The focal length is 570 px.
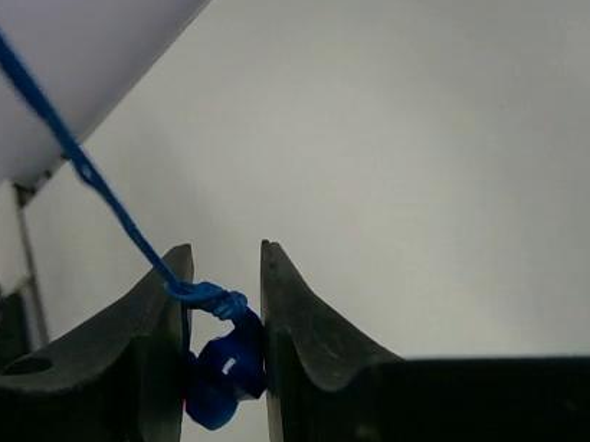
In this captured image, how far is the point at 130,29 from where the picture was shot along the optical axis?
0.627 m

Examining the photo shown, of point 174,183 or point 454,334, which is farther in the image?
point 174,183

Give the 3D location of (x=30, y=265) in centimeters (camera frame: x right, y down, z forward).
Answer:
(-26.0, 4.4, 54.3)

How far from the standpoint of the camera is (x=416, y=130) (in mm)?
355

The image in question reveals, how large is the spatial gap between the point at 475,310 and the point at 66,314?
34.0 centimetres

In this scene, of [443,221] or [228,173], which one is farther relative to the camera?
[228,173]

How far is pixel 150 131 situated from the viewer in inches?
20.73

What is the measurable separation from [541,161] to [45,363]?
282mm

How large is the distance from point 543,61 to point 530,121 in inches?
1.59

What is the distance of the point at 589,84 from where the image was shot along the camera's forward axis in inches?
12.02

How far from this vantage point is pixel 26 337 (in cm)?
48.2

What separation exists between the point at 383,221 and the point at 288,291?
0.237 metres

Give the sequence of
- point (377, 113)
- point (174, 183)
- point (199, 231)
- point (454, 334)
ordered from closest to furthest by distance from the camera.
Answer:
point (454, 334), point (377, 113), point (199, 231), point (174, 183)

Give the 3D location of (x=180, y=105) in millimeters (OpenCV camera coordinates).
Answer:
(-106, -107, 516)

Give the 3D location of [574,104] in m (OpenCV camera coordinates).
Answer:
(0.146, -0.061, 0.305)

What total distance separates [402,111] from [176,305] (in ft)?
0.921

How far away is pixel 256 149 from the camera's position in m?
0.432

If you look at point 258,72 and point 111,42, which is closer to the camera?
point 258,72

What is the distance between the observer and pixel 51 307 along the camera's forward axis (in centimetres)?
49.3

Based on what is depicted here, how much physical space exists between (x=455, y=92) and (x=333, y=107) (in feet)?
0.290

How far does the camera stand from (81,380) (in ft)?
0.206

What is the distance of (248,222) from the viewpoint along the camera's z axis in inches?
15.84

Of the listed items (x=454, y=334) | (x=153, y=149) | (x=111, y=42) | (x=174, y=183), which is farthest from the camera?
(x=111, y=42)
